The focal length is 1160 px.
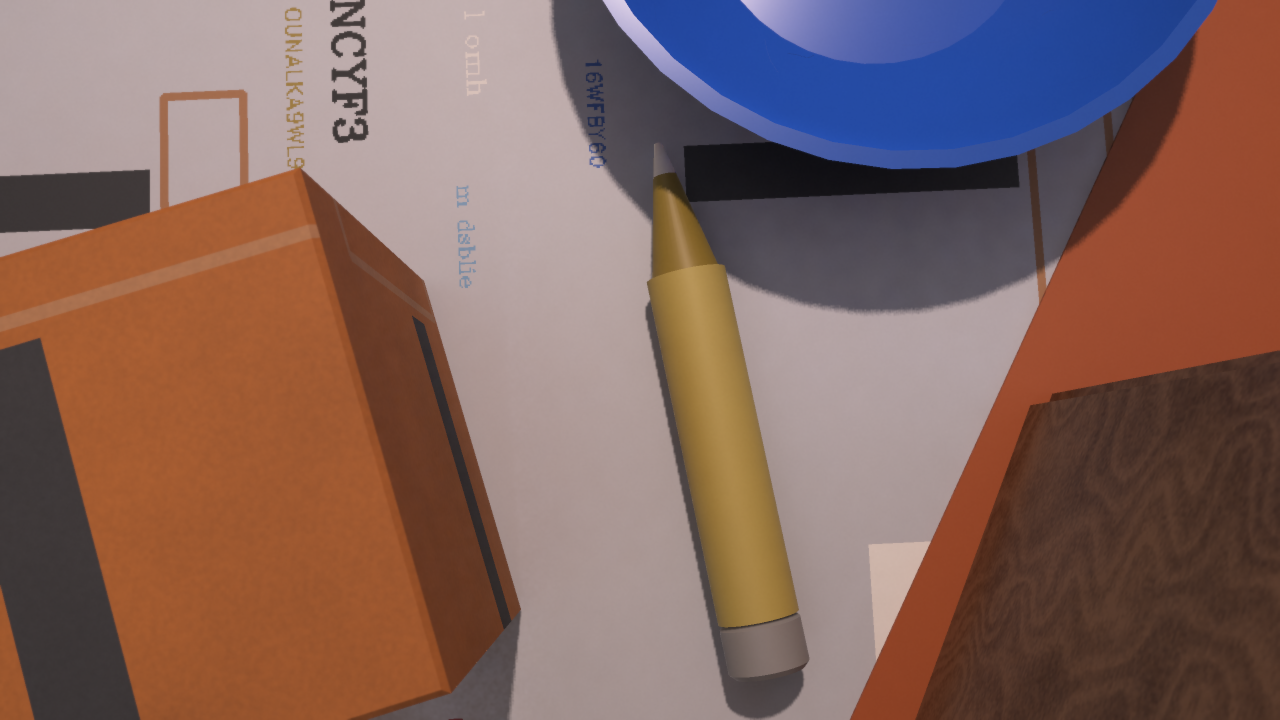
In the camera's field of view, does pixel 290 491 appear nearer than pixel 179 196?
Yes

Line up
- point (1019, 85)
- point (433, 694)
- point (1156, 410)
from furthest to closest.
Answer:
1. point (1019, 85)
2. point (1156, 410)
3. point (433, 694)

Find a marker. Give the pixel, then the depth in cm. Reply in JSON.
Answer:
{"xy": [721, 442], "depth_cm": 19.9}

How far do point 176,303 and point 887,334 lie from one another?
0.423 ft

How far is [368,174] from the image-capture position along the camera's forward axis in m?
0.218

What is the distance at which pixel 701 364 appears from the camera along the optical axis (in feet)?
0.657

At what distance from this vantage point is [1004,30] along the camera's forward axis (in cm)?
21.5

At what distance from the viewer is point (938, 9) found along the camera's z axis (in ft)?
0.713

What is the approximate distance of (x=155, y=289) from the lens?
0.133 metres

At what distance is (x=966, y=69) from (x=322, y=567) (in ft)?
0.483

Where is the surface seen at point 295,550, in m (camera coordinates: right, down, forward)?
(-0.039, 0.021, 0.130)

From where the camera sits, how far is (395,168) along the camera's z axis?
0.218 metres

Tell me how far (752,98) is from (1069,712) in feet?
0.354

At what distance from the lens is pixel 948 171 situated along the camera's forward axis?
0.219 m

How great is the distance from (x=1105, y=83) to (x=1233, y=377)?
69 millimetres

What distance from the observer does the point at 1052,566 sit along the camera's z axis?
0.567ft

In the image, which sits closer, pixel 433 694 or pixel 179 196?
pixel 433 694

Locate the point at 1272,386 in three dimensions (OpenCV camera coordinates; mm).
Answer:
(71, 3, 130)
